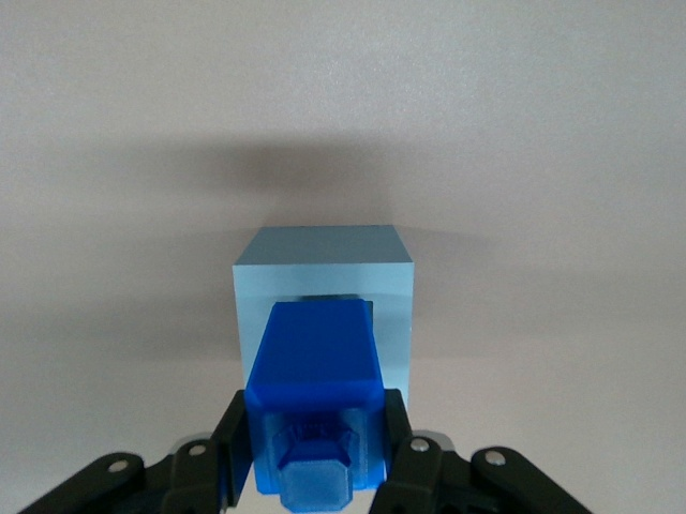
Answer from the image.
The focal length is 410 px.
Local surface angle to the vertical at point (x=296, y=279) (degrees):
89°
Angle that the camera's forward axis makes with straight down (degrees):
17°
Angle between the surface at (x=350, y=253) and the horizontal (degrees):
88°
